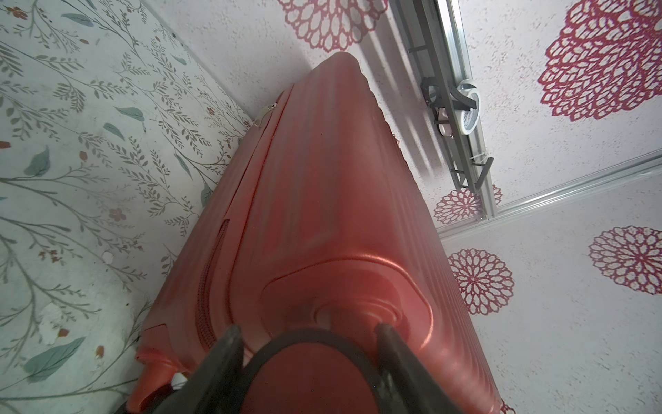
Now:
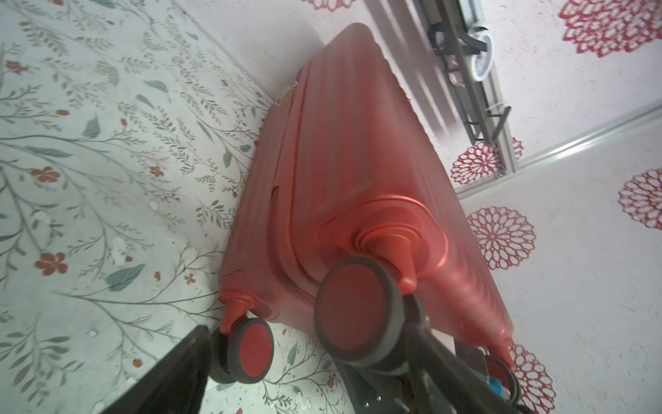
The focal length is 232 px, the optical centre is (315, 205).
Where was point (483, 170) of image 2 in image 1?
[465, 212]
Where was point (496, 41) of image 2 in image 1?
[482, 97]
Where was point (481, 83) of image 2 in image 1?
[468, 135]
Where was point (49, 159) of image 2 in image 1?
out of view
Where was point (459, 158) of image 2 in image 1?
[443, 200]
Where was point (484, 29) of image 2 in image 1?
[473, 87]
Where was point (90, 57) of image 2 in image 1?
[51, 78]
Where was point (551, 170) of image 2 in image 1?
[527, 218]
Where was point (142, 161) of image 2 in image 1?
[100, 203]
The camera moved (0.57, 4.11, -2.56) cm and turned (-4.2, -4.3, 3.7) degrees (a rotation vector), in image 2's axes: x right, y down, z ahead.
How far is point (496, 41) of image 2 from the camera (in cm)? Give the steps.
Same point in image 1: (482, 97)
Lens distortion: small, but non-square pixels can throw off triangulation
Depth: about 50.5 cm
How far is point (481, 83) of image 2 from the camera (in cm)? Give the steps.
Same point in image 1: (468, 135)
Lens distortion: small, but non-square pixels can throw off triangulation
Depth: about 49.3 cm
